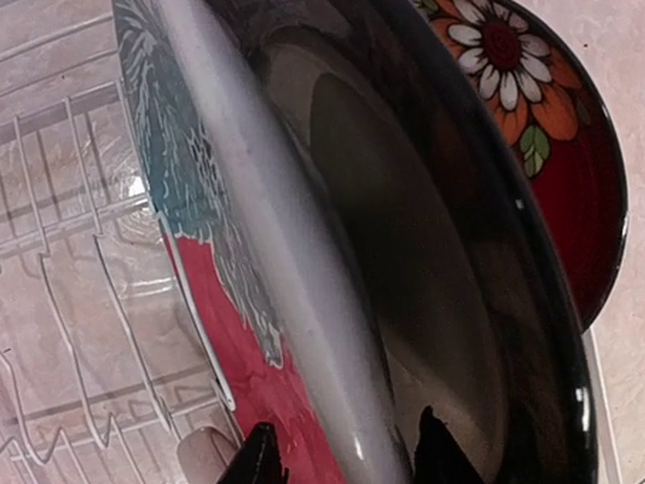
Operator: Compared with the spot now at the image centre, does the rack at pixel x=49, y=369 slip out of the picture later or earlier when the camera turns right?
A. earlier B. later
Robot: A
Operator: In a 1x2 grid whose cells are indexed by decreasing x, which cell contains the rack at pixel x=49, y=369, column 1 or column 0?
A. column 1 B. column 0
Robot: A
